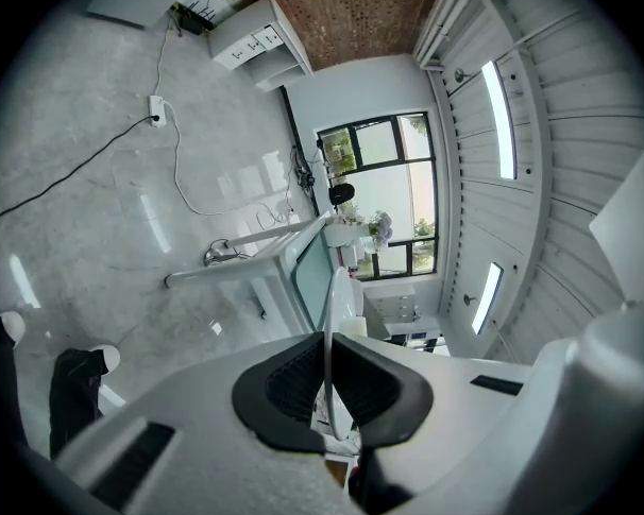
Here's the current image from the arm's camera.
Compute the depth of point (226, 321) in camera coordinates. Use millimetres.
1008 mm

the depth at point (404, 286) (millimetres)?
3503 mm

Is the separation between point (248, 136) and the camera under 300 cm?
yes

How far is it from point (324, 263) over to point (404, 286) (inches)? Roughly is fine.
137 in

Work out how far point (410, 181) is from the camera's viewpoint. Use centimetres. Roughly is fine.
287 cm

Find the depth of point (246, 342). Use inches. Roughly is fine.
44 in

